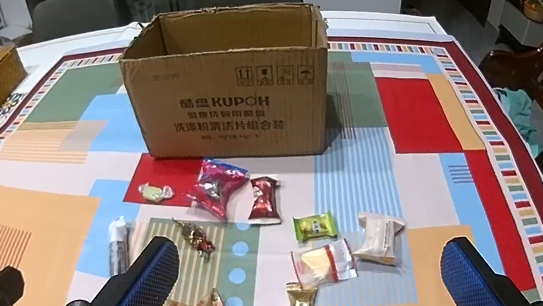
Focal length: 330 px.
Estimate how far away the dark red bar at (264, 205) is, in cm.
37.1
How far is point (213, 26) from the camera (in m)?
0.437
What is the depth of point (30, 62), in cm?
68.2
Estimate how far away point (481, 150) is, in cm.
42.7
